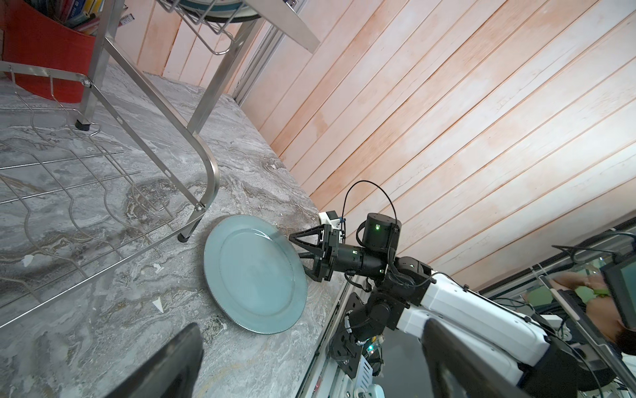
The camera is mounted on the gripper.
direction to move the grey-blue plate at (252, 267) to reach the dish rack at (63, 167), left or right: left
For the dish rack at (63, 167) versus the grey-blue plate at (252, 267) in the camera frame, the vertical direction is up.
